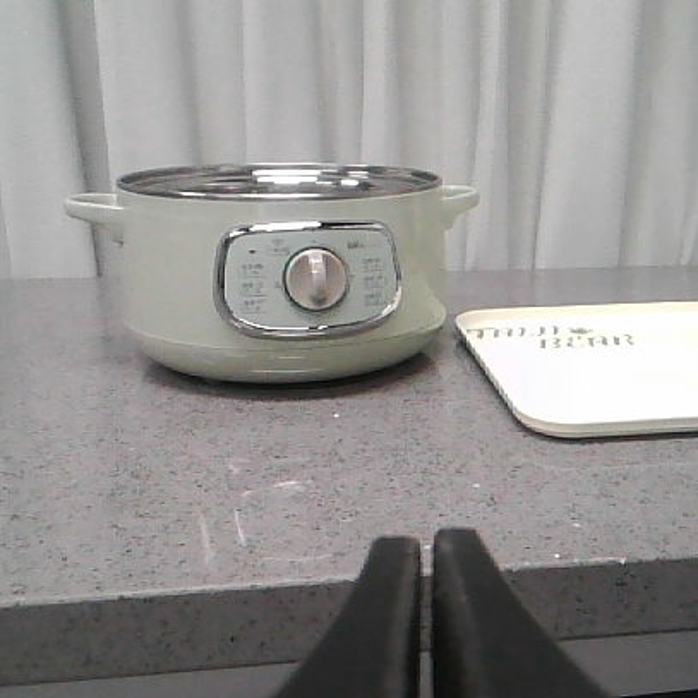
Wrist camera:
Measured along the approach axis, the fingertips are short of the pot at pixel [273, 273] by 42 centimeters.
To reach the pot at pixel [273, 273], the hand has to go left.
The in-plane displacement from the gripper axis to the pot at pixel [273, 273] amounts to 8 centimeters to the left and 7 centimeters down.
